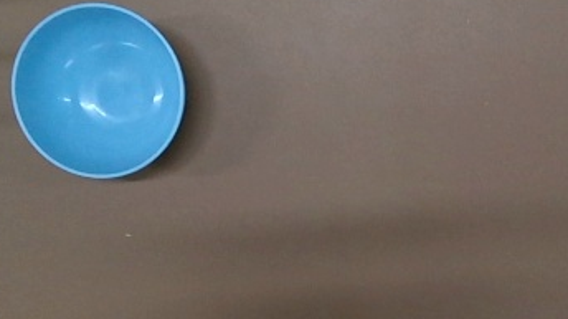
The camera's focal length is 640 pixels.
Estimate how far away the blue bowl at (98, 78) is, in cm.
49.9
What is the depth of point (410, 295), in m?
0.56
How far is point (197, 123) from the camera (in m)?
0.54
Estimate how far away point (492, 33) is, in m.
0.53
